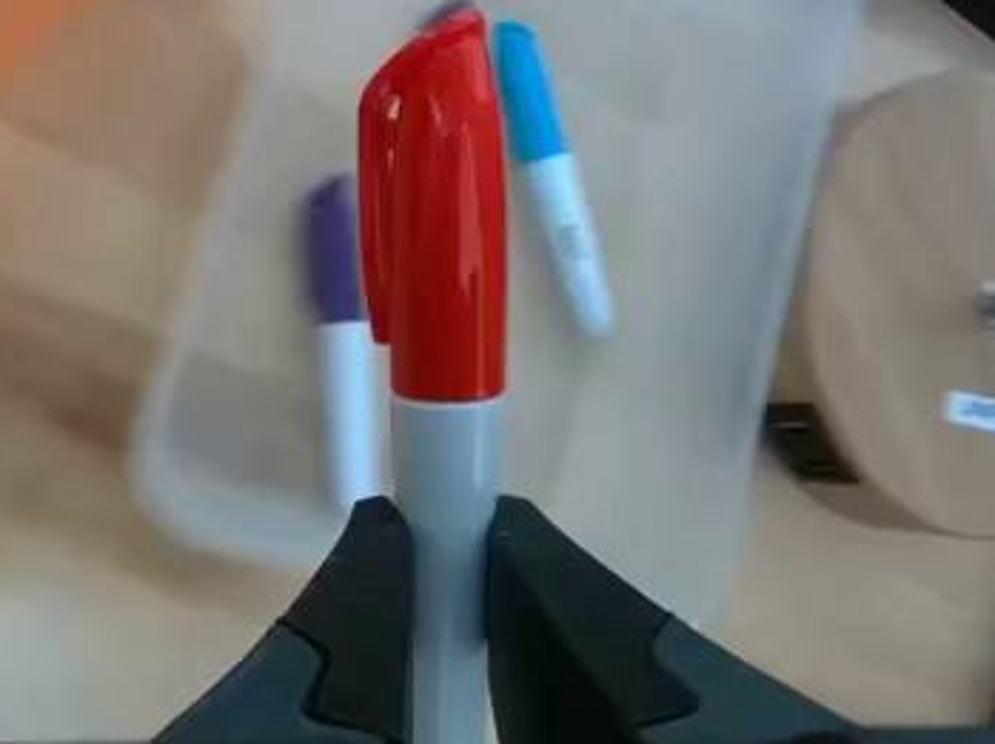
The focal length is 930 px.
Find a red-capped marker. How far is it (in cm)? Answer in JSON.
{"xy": [431, 143], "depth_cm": 8.7}
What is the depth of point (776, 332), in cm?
26.0
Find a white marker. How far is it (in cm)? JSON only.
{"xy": [540, 146], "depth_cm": 25.2}
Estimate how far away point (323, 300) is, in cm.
24.2
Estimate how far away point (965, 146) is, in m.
0.27
